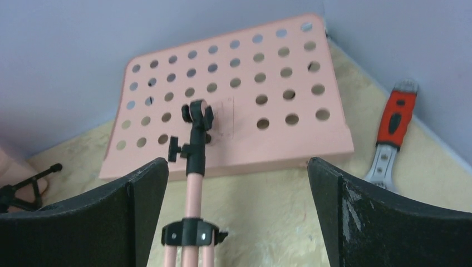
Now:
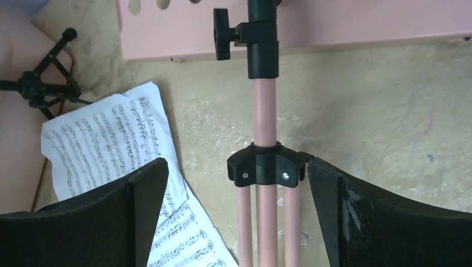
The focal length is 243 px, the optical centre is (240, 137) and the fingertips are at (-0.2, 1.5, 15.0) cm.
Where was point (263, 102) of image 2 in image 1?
[193, 187]
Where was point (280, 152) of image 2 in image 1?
[202, 221]
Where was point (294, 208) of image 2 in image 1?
[210, 261]
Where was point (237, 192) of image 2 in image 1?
[166, 252]
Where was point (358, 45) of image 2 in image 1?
[256, 166]
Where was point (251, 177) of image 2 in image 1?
[178, 238]
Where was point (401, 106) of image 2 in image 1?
[286, 204]
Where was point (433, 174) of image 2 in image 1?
[314, 250]
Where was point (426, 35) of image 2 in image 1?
[296, 156]
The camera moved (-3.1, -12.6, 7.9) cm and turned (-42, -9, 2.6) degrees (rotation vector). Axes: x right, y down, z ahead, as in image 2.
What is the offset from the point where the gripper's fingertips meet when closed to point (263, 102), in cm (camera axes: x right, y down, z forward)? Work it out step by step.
Match in image 1: (193, 187)
Lens distortion: small
Corrected for the turn = (193, 187) rotated by (42, 9, -2.6) degrees = (228, -3)
Shift in y = -3 - 102 = -105 px
Pixels from centre = -3 - 137 = -140 px
Depth = (focal length · move down - pixels from centre · move ahead) / shift = (243 · (-12.6) - (-140) · 7.9) / (-105) = (-3061.8 - (-1106)) / (-105) = -1955.8 / (-105) = 18.6 cm
Right of the camera = (x - centre x) · depth / focal length = (263 - 240) · 18.6 / 243 = 1.8 cm
Down from the camera = (y - centre y) · depth / focal length = (102 - 137) · 18.6 / 243 = -2.7 cm
From the fingertips = (right, down, depth) - fingertips = (1.8, -2.7, 18.6) - (-0.2, 1.5, 15.0) = (2.0, -4.2, 3.6) cm
Between the fingers? no
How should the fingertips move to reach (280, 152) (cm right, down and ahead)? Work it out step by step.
Match in image 1: (202, 221)
Lens distortion: small
Corrected for the turn = (202, 221) rotated by (42, 9, -2.6) degrees = (241, 35)
Shift in y = 35 - 152 = -117 px
Pixels from centre = 35 - 137 = -102 px
Depth = (focal length · move down - pixels from centre · move ahead) / shift = (243 · (-12.6) - (-102) · 7.9) / (-117) = (-3061.8 - (-805.8)) / (-117) = -2256 / (-117) = 19.3 cm
Right of the camera = (x - centre x) · depth / focal length = (280 - 240) · 19.3 / 243 = 3.2 cm
Down from the camera = (y - centre y) · depth / focal length = (152 - 137) · 19.3 / 243 = 1.2 cm
From the fingertips = (right, down, depth) - fingertips = (3.2, 1.2, 19.3) - (-0.2, 1.5, 15.0) = (3.4, -0.3, 4.3) cm
Between the fingers? no
